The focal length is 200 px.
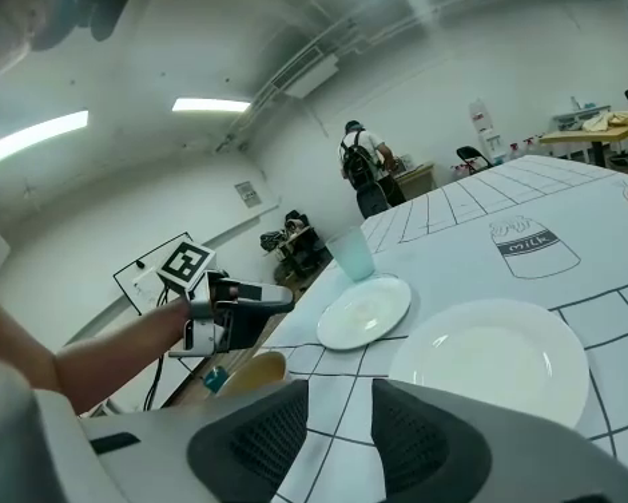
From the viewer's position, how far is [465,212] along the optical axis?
0.406 metres

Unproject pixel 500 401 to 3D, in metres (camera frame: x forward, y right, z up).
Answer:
(0.077, 0.123, -0.097)

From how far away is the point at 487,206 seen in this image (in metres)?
0.363

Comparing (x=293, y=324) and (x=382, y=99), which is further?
(x=382, y=99)

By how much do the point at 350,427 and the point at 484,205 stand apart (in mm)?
518

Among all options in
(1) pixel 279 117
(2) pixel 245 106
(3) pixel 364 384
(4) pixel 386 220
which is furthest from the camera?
(1) pixel 279 117

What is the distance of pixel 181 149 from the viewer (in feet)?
10.574

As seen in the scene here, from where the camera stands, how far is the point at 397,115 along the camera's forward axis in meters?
2.966

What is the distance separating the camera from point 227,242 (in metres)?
3.621

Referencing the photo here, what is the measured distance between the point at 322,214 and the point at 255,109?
2.498 meters

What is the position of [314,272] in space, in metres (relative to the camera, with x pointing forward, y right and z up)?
(3.704, 0.008, -0.378)

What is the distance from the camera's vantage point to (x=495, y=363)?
0.338 feet

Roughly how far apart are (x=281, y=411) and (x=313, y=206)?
457.4 cm

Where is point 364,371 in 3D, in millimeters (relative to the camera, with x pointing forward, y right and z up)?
(187, 52, -128)

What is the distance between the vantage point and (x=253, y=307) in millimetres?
273

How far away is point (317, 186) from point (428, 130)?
2.378 m

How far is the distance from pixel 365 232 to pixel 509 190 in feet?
1.638

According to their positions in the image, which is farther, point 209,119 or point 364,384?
point 209,119

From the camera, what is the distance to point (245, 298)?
0.883 feet

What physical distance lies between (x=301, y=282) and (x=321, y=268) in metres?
0.464

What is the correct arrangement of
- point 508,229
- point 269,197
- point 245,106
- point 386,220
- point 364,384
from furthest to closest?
point 269,197 > point 245,106 > point 386,220 > point 508,229 > point 364,384

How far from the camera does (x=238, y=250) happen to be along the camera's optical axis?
3727 mm
